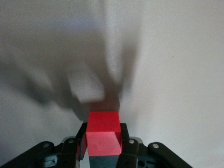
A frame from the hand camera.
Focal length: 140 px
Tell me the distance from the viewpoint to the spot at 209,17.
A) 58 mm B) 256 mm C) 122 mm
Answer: C)
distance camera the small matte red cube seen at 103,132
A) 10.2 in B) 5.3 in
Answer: B)
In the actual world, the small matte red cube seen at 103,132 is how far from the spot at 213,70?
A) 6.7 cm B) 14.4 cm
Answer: B)
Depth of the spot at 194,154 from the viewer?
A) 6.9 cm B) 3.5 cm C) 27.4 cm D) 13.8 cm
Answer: C)
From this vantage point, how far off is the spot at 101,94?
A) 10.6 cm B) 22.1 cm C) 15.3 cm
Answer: C)
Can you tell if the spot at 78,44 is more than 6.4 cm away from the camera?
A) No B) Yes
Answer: B)
